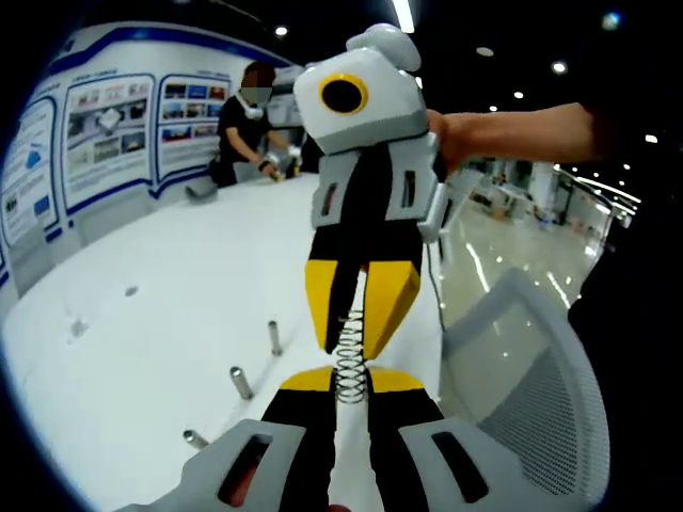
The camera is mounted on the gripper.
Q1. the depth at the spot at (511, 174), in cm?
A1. Depth: 445.5 cm.

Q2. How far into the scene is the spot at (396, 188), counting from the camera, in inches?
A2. I'd say 4.5 in.

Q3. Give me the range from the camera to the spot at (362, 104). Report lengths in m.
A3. Approximately 0.100 m.

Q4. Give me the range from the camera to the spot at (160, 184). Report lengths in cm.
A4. It's roughly 155.1 cm from the lens.

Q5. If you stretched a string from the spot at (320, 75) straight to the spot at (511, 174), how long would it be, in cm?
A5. About 657.2 cm apart.

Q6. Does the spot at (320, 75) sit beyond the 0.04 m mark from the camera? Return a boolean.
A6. true

